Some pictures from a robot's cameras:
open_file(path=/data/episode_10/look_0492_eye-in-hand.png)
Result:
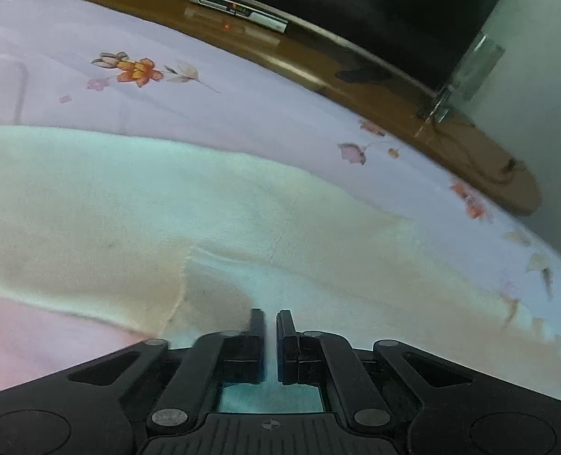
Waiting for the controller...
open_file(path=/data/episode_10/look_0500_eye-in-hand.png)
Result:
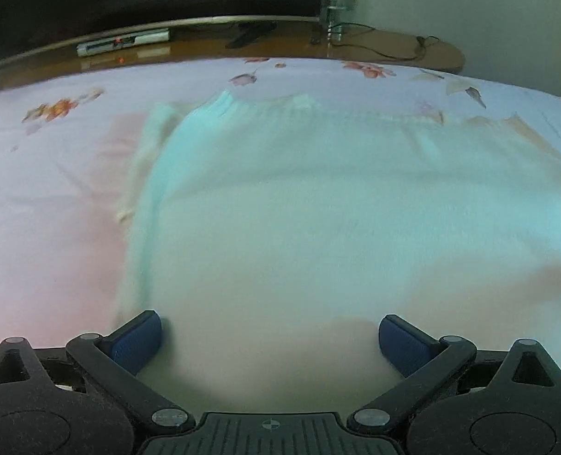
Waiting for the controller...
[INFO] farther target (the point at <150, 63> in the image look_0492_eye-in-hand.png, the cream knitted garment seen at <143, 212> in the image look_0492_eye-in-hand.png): the point at <150, 63> in the image look_0492_eye-in-hand.png
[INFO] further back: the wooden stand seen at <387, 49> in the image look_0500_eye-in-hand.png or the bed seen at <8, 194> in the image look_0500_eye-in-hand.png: the wooden stand
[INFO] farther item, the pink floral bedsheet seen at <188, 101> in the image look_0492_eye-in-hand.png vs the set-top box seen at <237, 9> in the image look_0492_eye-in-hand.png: the set-top box
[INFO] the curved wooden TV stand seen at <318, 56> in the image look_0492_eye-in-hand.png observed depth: 0.74 m
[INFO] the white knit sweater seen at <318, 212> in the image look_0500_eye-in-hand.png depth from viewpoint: 0.20 m
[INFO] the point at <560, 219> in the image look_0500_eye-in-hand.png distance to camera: 0.21 m
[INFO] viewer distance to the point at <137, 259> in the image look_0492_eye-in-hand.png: 0.16 m
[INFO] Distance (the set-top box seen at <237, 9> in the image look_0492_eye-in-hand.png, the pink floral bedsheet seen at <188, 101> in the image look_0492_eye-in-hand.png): 0.63 m
